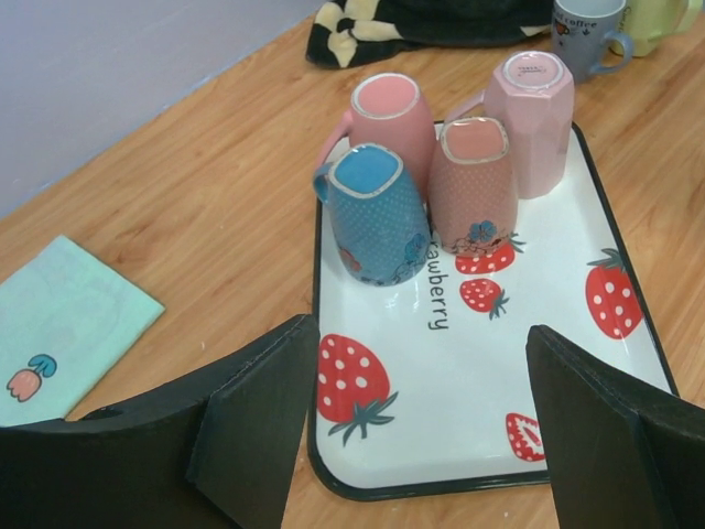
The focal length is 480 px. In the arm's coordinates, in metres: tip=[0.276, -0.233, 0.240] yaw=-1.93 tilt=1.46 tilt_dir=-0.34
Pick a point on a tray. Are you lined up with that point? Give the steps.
Tray: at (445, 438)
Where the gripper would land if lowered vertically: (454, 469)
Gap right in the image ≈ -0.006 m
Gap up in the image ≈ 0.022 m
Image right, in the arm's axes = (cos(yaw), sin(yaw)) = (cos(-1.93), sin(-1.93)) = (-0.352, -0.936)
Image up, in the arm's axes = (-sin(yaw), cos(yaw)) = (0.936, -0.352)
Move = gap right · image right + gap up · image up = -0.006 · (-0.352, -0.936) + 0.022 · (0.936, -0.352) = (0.023, -0.002) m
New position = tip + move = (0.276, -0.233) + (0.023, -0.002) = (0.299, -0.235) m
Length of the move = √(0.023² + (-0.002)²) = 0.023 m
Lined up (within 0.02 m)? 0.023 ≥ 0.02, so no
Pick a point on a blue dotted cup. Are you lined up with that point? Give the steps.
Blue dotted cup: at (365, 186)
Where the gripper would land if lowered vertically: (454, 469)
Gap right in the image ≈ -0.055 m
Gap up in the image ≈ 0.170 m
Image right, in the arm's axes = (cos(yaw), sin(yaw)) = (cos(-1.93), sin(-1.93)) = (-0.352, -0.936)
Image up, in the arm's axes = (-sin(yaw), cos(yaw)) = (0.936, -0.352)
Move = gap right · image right + gap up · image up = -0.055 · (-0.352, -0.936) + 0.170 · (0.936, -0.352) = (0.178, -0.008) m
New position = tip + move = (0.276, -0.233) + (0.178, -0.008) = (0.454, -0.241) m
Length of the move = √(0.178² + (-0.008)²) = 0.178 m
Lined up (within 0.02 m)? 0.178 ≥ 0.02, so no
